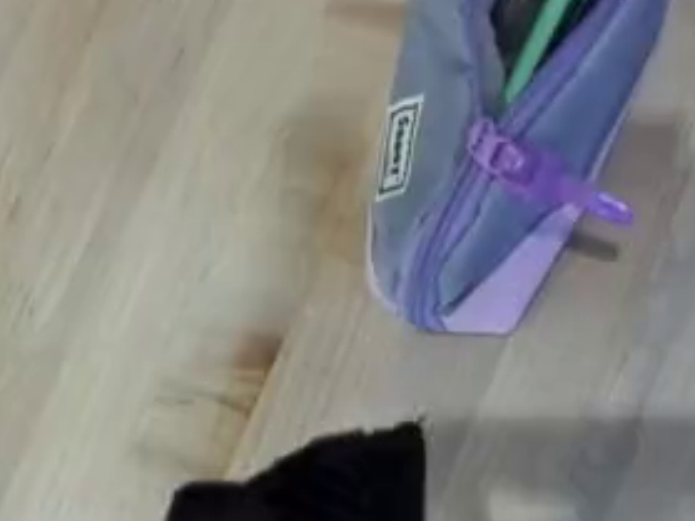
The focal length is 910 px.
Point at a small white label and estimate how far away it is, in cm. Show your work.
Location: (402, 120)
Opposite edges: (390, 194), (406, 98)
Apparent size = √((406 - 390)² + (194 - 98)²) = 97 px
Physical size ≈ 3.9 cm
Depth = focal length · physical size / apparent size = 910 · 3.9 / 97 = 36.6 cm
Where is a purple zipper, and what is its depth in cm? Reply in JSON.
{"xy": [437, 245], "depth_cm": 32.0}
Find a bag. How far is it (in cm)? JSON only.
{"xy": [486, 193], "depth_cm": 31.2}
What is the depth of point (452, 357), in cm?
39.3
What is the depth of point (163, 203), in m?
0.418
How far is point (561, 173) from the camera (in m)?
0.312
